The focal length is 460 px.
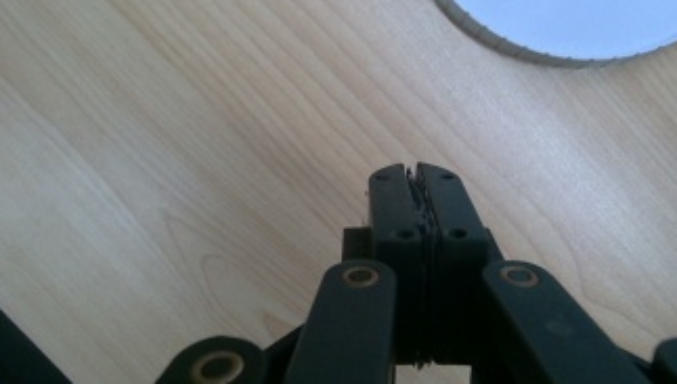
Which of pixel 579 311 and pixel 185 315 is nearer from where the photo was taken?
pixel 579 311

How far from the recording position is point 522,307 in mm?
62

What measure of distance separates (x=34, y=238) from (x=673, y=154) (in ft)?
1.054

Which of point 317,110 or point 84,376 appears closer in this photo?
point 317,110

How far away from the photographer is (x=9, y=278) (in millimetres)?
251

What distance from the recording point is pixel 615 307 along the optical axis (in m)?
0.213

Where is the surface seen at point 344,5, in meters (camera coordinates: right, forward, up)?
(0.003, 0.217, 0.090)

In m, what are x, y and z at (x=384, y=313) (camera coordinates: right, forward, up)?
(0.007, 0.063, -0.017)

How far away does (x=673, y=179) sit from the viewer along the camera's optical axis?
20.4cm

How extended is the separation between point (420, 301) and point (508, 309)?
0.022m

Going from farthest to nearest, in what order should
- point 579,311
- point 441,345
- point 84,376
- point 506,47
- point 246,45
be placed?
point 84,376
point 246,45
point 506,47
point 441,345
point 579,311

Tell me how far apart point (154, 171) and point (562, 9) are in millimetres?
209

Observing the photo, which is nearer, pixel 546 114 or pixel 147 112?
pixel 546 114

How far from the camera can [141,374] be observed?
246 millimetres

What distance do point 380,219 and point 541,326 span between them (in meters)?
0.038

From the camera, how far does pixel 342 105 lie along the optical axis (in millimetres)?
221

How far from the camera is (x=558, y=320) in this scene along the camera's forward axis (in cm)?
5.9

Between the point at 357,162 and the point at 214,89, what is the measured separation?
0.079 metres

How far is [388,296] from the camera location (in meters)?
0.067

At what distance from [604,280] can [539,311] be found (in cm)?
18.4

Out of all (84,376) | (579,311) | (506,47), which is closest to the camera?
(579,311)

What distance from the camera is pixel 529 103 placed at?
0.688 ft

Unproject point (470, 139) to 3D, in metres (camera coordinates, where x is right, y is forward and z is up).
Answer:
(0.064, 0.215, 0.025)
